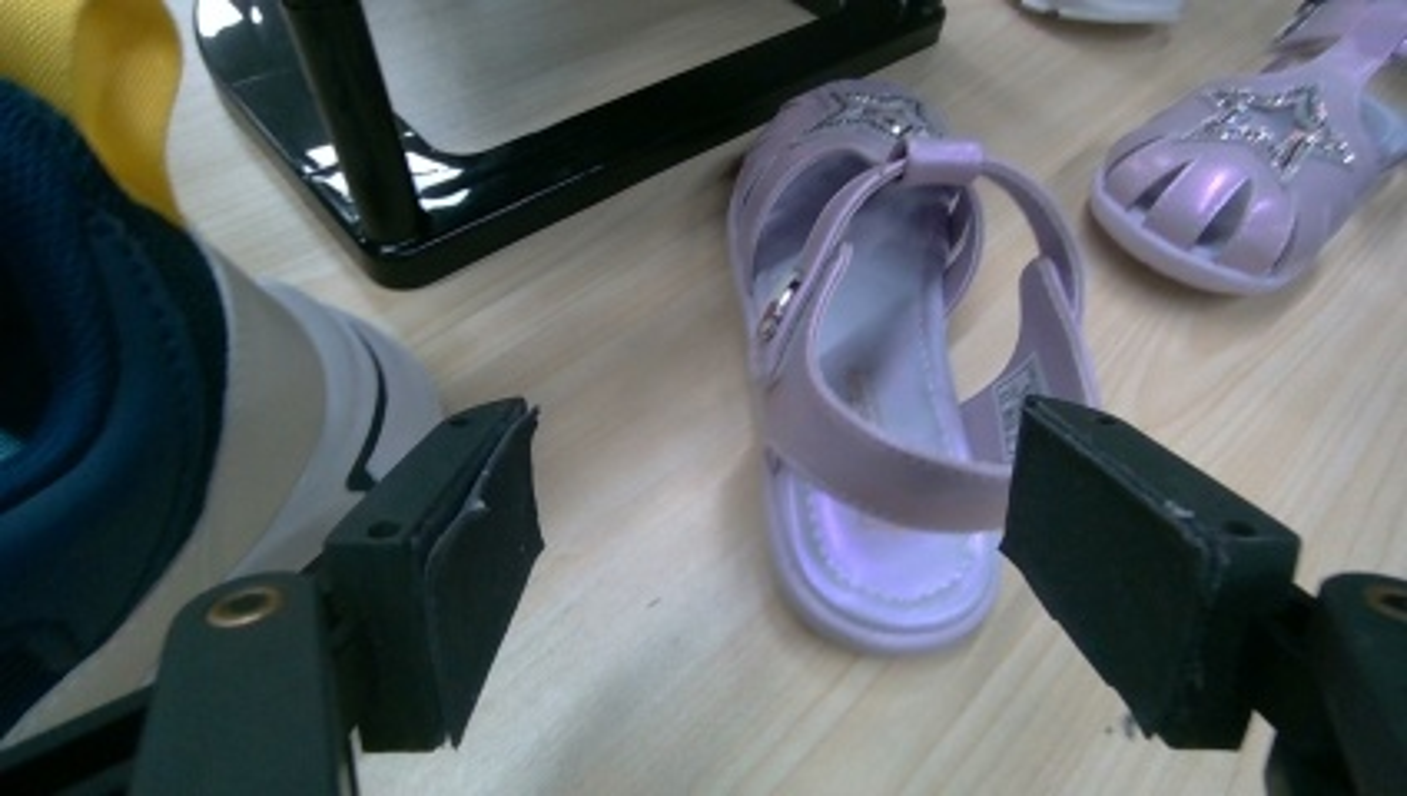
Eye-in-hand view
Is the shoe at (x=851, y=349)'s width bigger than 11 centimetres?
no

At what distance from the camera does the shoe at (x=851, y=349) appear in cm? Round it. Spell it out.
nineteen centimetres

